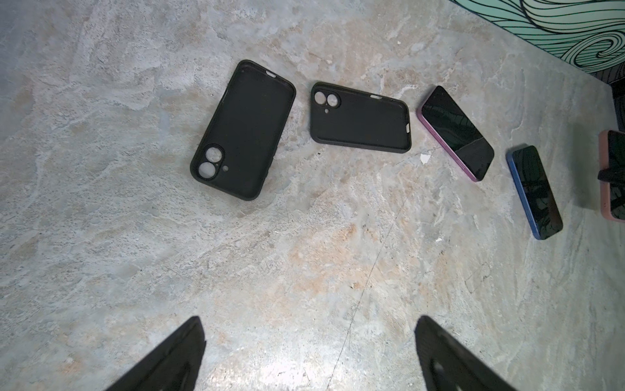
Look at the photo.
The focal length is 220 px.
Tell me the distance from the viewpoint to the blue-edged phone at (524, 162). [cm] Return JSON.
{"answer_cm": 37.5}
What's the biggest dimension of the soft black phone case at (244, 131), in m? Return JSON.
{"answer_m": 0.152}
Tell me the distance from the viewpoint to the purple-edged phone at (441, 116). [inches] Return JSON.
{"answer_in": 13.3}
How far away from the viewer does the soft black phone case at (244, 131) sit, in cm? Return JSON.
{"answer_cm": 25.2}
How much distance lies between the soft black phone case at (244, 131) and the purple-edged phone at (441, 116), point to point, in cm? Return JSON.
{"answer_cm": 29.6}
